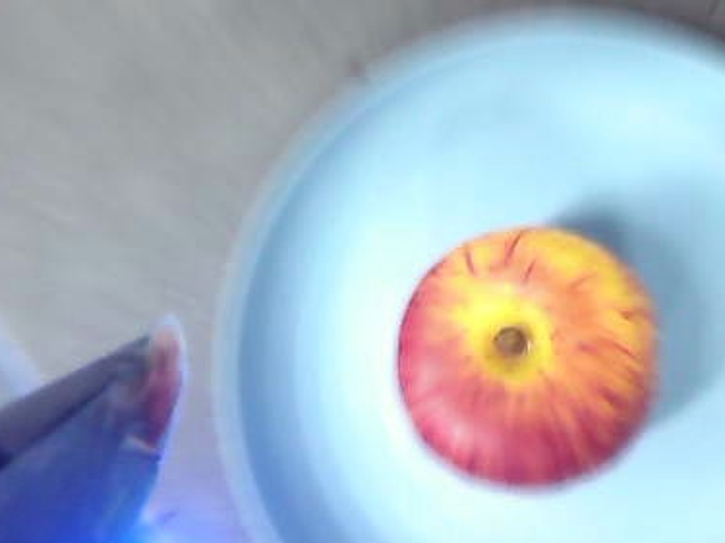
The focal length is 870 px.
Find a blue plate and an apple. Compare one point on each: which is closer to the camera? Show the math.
Blue plate: pixel (621, 128), depth ≈ 27.2 cm
Apple: pixel (526, 350), depth ≈ 20.7 cm
Depths: 20.7 < 27.2
Closer: apple
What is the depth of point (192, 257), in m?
0.29
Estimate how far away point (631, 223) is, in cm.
27.1
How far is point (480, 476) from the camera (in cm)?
21.1
